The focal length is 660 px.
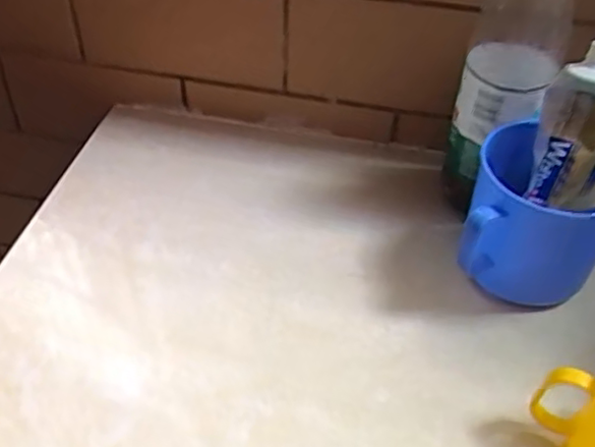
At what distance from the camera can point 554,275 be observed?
465 millimetres

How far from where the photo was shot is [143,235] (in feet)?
1.728

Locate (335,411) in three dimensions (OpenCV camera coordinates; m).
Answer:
(0.023, 0.118, 0.417)

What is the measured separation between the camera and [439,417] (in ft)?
1.369

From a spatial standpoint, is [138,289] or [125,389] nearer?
[125,389]

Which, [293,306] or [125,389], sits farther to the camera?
[293,306]

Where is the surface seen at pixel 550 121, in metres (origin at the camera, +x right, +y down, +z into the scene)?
(0.170, -0.068, 0.453)

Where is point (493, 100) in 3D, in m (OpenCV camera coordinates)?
(0.135, -0.085, 0.462)

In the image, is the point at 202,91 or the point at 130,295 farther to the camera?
the point at 202,91

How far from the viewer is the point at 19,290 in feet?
1.593

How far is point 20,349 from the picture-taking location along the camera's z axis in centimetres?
44.5

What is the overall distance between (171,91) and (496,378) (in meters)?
0.382

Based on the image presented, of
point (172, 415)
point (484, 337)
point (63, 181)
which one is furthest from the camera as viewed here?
point (63, 181)

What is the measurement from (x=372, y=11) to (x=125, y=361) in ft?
1.067

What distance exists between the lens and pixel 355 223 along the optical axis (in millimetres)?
536

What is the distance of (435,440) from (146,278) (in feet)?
0.766

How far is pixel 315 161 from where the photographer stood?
0.586 m

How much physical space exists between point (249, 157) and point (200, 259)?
127 mm

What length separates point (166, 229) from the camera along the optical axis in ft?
1.732

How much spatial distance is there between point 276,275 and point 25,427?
19.7 cm

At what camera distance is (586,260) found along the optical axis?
461 mm

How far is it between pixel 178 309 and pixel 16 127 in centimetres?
34.8

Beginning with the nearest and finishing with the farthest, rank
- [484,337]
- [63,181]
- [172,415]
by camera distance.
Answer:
1. [172,415]
2. [484,337]
3. [63,181]
